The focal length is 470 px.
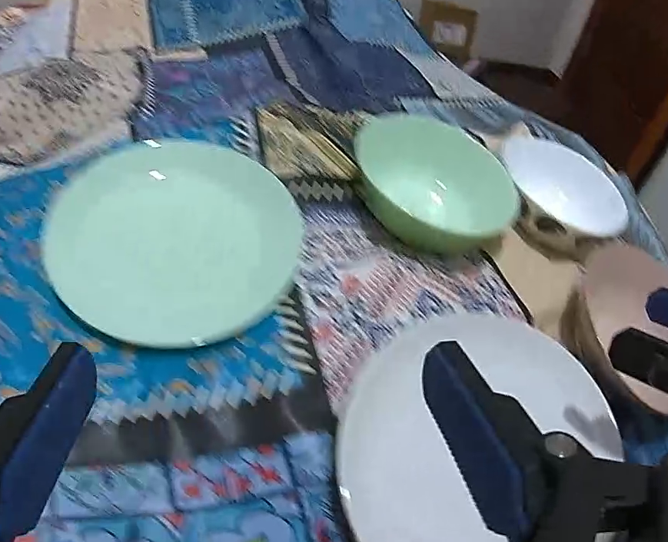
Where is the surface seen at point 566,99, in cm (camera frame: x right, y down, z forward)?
(125.7, -85.4, 216.5)

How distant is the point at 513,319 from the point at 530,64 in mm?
2319

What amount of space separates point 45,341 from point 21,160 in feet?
1.082

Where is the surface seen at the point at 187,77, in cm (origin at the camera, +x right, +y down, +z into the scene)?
(-19.1, -25.7, 56.7)

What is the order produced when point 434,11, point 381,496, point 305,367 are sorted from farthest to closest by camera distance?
1. point 434,11
2. point 305,367
3. point 381,496

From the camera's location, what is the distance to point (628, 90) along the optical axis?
1779 mm

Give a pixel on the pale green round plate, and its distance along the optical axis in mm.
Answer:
[172, 241], 323 mm

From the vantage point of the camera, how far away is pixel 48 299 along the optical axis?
26.9cm

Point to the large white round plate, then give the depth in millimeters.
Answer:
(406, 463), 245 millimeters

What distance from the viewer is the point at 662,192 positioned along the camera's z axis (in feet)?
4.005

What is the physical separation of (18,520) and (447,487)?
231 millimetres

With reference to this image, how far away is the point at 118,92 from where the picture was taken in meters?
0.519

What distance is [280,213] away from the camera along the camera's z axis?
349mm

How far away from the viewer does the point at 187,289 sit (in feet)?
0.986

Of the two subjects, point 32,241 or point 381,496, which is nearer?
point 381,496

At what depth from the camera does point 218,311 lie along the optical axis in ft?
0.958

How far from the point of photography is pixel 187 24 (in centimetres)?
67.0

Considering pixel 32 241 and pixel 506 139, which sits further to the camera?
pixel 506 139

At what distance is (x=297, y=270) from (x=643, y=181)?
1.453 m
